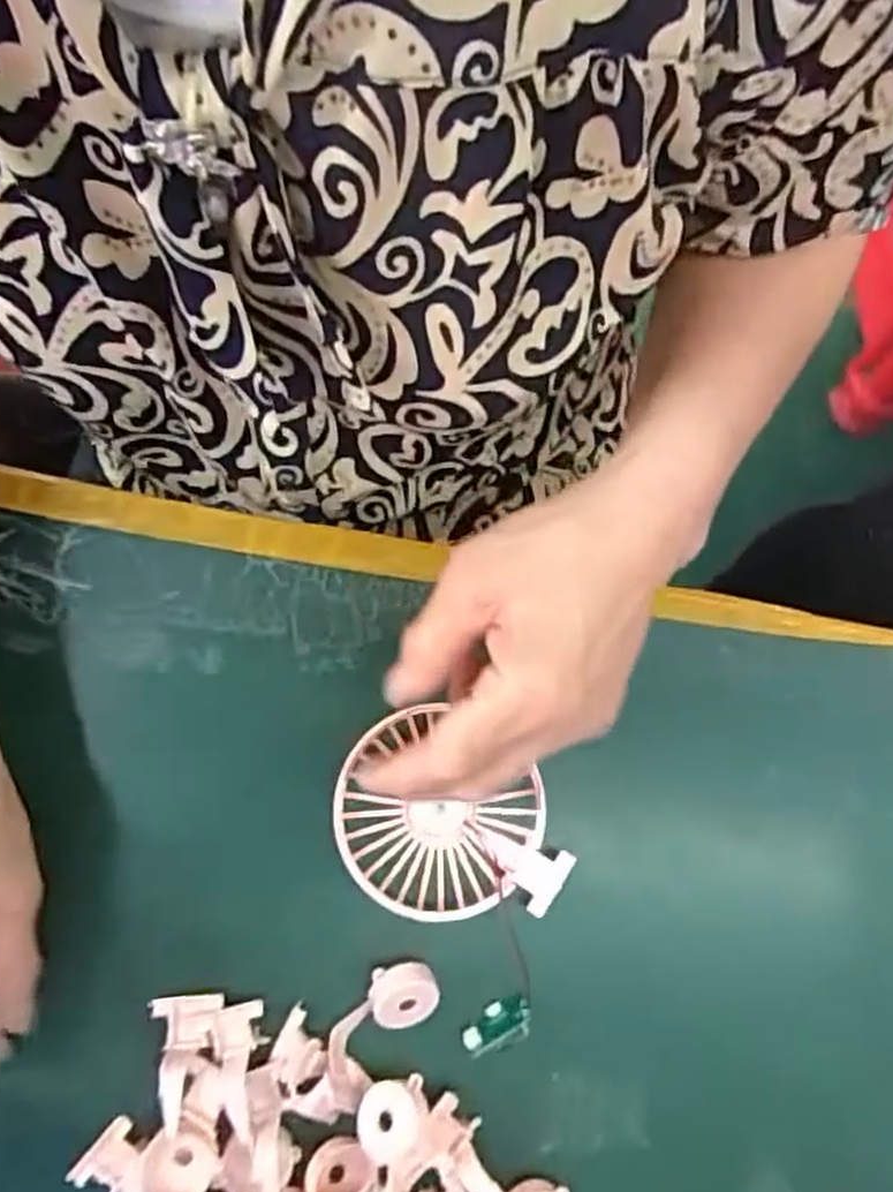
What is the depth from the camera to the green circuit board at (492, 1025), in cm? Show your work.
Edges: (461, 1038), (531, 1012)
Real span parallel to the image plane ≈ 3.2 cm
Span in the image = √((531 − 461)² + (1038 − 1012)²) = 75 px
Focal length ≈ 850 px
Distance = focal length × real span ÷ span in the image = 850 × 3.2 ÷ 75 = 36.3 cm
